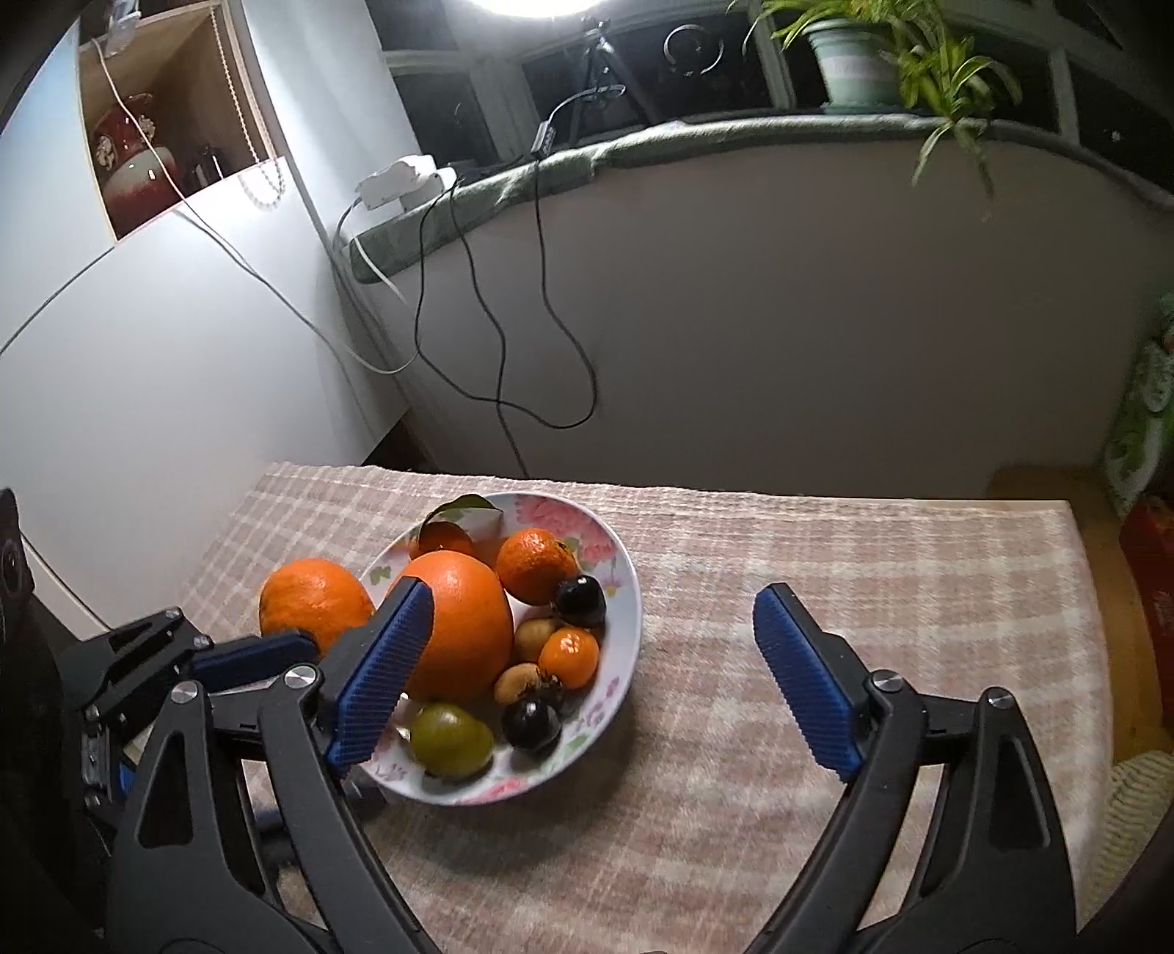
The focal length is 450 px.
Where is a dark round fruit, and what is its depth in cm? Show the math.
Pixel: (580, 604)
Opposite edges: (555, 611), (604, 595)
Size in pixels = √((604 − 555)² + (611 − 595)²) = 52 px
Actual size ≈ 2.3 cm
Distance from the camera = focal length × actual size ÷ size in pixels = 450 × 2.3 ÷ 52 = 19.9 cm
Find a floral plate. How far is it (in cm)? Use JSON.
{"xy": [588, 710], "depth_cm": 16.2}
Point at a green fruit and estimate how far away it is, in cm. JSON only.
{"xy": [450, 743], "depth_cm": 14.5}
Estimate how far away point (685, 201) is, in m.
0.393
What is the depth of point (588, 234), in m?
0.450
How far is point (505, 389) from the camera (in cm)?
64.3
